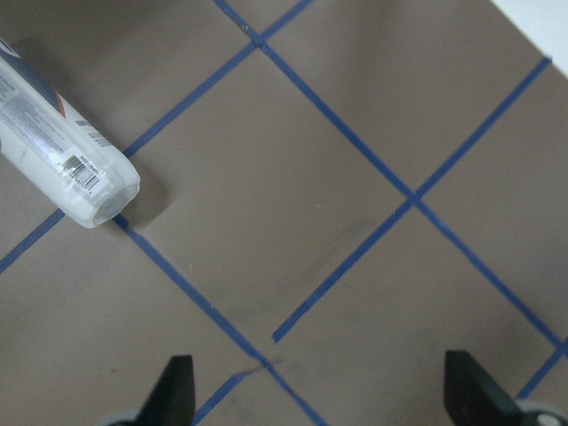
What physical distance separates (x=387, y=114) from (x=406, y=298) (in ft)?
0.657

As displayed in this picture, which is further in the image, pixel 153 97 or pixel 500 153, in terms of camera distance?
pixel 500 153

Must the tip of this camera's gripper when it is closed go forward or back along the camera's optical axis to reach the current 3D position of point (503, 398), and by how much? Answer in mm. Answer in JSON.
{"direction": "back", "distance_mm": 49}

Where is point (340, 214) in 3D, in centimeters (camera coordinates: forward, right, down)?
(44.0, 5.9, 0.0)

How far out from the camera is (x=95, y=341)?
1.346 ft

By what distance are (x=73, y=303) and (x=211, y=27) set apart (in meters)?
0.319

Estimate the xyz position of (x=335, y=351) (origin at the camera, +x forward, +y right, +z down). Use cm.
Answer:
(43.0, 5.3, 14.2)

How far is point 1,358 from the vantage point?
15.81 inches

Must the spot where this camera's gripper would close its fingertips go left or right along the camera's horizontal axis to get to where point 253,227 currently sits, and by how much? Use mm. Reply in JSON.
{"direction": "left", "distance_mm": 45}

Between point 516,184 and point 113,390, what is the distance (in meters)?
0.481

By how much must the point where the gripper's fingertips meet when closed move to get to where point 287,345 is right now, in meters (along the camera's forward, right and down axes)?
(0.265, -0.009, 0.078)

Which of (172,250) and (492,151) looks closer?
(172,250)

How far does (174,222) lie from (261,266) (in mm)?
101

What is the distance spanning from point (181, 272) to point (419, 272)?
0.824 feet

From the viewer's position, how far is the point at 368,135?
0.449m

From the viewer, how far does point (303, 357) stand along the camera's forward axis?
1.399 ft

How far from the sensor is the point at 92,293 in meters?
0.413

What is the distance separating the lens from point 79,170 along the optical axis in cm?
34.8

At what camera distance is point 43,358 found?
1.329 feet

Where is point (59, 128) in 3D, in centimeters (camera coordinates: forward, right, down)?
(35.3, -19.4, -7.4)

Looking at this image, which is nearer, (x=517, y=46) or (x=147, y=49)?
(x=147, y=49)

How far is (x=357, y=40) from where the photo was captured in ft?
1.493

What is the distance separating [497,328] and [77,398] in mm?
441

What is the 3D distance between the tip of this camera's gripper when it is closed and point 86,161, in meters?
0.282

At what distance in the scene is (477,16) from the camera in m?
0.468
